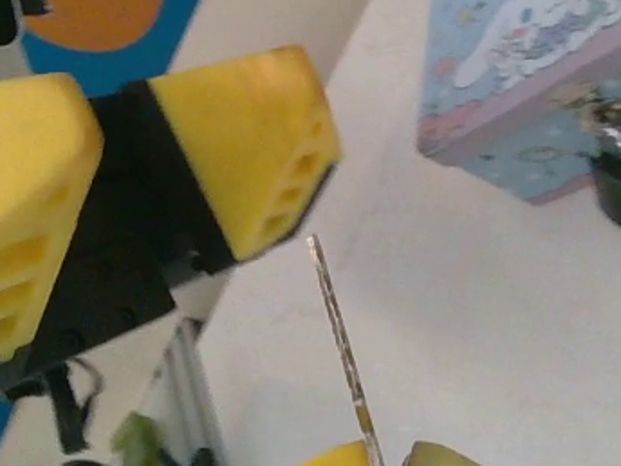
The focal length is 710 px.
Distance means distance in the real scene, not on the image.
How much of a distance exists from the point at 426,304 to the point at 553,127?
6.14 inches

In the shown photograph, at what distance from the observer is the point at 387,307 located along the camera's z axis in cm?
45.6

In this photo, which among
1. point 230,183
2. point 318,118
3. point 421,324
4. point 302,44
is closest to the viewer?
point 318,118

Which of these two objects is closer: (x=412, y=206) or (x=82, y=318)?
(x=82, y=318)

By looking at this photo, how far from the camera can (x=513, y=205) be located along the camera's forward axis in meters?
0.380

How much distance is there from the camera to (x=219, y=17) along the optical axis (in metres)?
0.703

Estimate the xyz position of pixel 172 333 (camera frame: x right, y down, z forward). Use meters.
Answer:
(-0.156, 0.114, 0.829)

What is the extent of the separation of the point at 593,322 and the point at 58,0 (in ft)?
1.847

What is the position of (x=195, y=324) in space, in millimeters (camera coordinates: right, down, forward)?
(-127, 102, 812)

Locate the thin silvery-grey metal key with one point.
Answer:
(340, 340)

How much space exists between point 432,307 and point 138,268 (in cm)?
24.3

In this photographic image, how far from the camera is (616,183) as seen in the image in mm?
283

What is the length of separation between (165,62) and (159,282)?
538 millimetres

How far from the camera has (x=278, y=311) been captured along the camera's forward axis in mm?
604

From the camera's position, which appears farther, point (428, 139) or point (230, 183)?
point (428, 139)

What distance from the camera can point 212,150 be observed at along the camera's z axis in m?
0.196

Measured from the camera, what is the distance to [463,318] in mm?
385

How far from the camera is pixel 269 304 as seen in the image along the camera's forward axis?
24.53 inches
